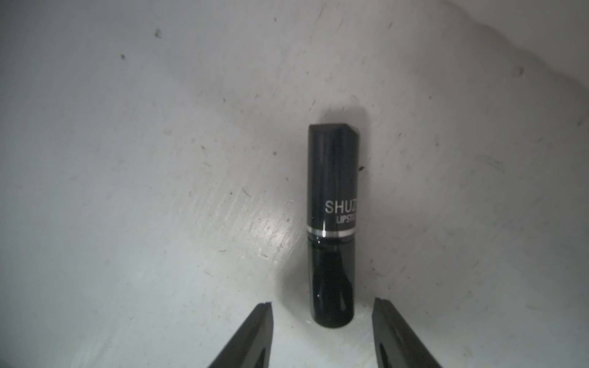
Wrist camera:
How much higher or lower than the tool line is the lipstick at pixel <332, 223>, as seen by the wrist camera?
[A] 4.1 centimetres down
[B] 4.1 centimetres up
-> [B] 4.1 centimetres up
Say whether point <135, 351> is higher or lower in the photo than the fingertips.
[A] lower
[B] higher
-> [A] lower
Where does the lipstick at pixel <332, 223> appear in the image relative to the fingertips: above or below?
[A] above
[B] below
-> [A] above
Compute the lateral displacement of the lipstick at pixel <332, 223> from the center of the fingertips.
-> 0.5 centimetres to the right
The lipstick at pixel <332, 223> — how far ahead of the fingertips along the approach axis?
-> 0.7 centimetres
